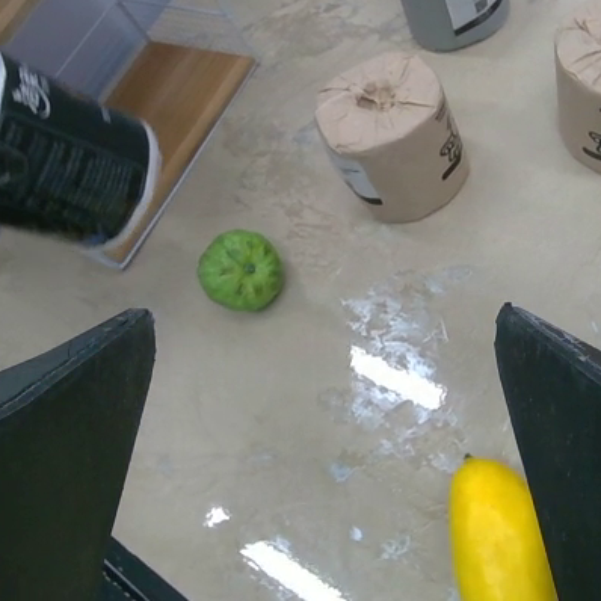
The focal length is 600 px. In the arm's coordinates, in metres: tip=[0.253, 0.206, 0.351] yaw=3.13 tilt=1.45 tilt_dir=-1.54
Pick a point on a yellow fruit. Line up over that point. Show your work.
Yellow fruit: pixel (494, 532)
Going straight down, the gripper lands at: (482, 498)
Error right in the picture ≈ 0.004 m
Error up in the picture ≈ -0.020 m
Picture right, in the arm's axes = (cos(yaw), sin(yaw)) = (cos(3.13), sin(3.13)) = (-1.000, 0.012)
Picture up, in the arm's axes = (-sin(yaw), cos(yaw)) = (-0.012, -1.000)
Move = error right · picture right + error up · picture up = 0.004 · (-1.000, 0.012) + (-0.020) · (-0.012, -1.000) = (-0.004, 0.020) m
Target = tip + move = (0.253, 0.206) + (-0.004, 0.020) = (0.249, 0.226) m
Distance to move = √((-0.004)² + 0.020²) = 0.02040 m
Lined up to begin with (within 0.02 m)? 0.02040 ≥ 0.02, so no
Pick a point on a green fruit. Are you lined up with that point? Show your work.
Green fruit: pixel (240, 268)
Going straight down, the gripper lands at: (482, 498)
Error right in the picture ≈ -0.176 m
Error up in the picture ≈ 0.194 m
Picture right, in the arm's axes = (cos(yaw), sin(yaw)) = (cos(3.13), sin(3.13)) = (-1.000, 0.012)
Picture up, in the arm's axes = (-sin(yaw), cos(yaw)) = (-0.012, -1.000)
Move = error right · picture right + error up · picture up = -0.176 · (-1.000, 0.012) + 0.194 · (-0.012, -1.000) = (0.174, -0.196) m
Target = tip + move = (0.253, 0.206) + (0.174, -0.196) = (0.427, 0.010) m
Distance to move = √(0.174² + (-0.196)²) = 0.262 m
Lined up (within 0.02 m)? 0.262 ≥ 0.02, so no
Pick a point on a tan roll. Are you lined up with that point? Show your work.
Tan roll: pixel (384, 118)
Going straight down, the gripper lands at: (482, 498)
Error right in the picture ≈ -0.029 m
Error up in the picture ≈ 0.271 m
Picture right, in the arm's axes = (cos(yaw), sin(yaw)) = (cos(3.13), sin(3.13)) = (-1.000, 0.012)
Picture up, in the arm's axes = (-sin(yaw), cos(yaw)) = (-0.012, -1.000)
Move = error right · picture right + error up · picture up = -0.029 · (-1.000, 0.012) + 0.271 · (-0.012, -1.000) = (0.026, -0.271) m
Target = tip + move = (0.253, 0.206) + (0.026, -0.271) = (0.279, -0.065) m
Distance to move = √(0.026² + (-0.271)²) = 0.272 m
Lined up (within 0.02 m)? 0.272 ≥ 0.02, so no
